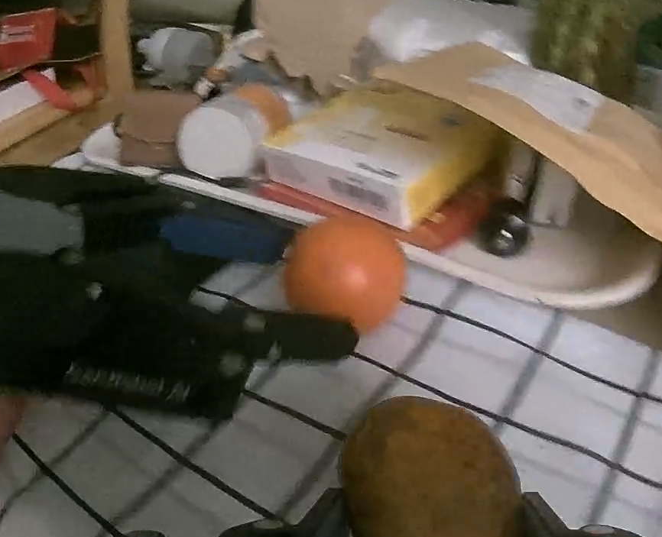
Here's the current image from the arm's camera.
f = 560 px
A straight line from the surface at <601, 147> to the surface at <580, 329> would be 0.08 meters long.
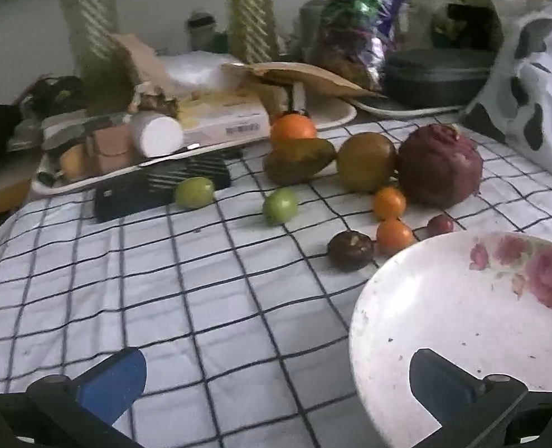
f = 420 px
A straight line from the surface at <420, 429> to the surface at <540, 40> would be 0.53 meters long.
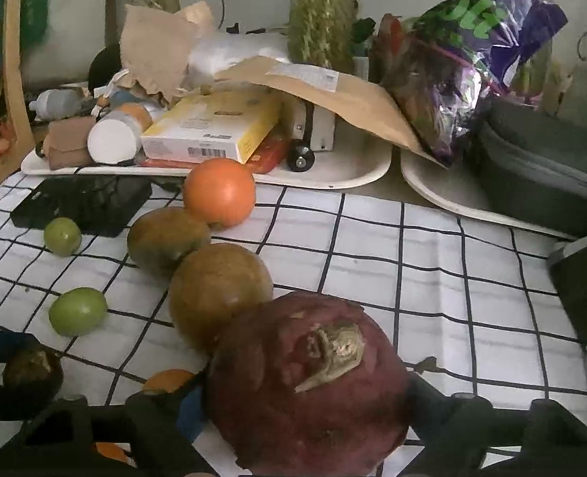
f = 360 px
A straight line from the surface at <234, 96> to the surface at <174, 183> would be 0.12 meters long.
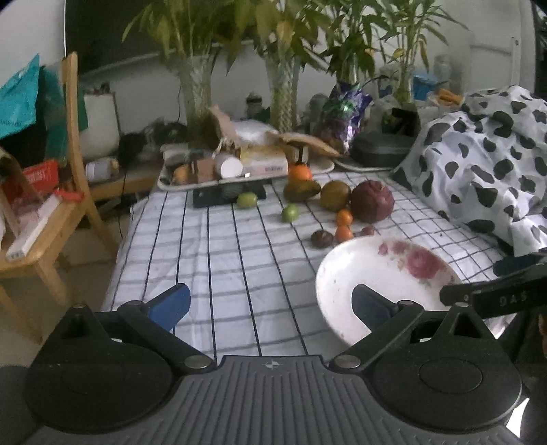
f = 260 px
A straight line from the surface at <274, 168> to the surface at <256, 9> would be 0.39 meters long.
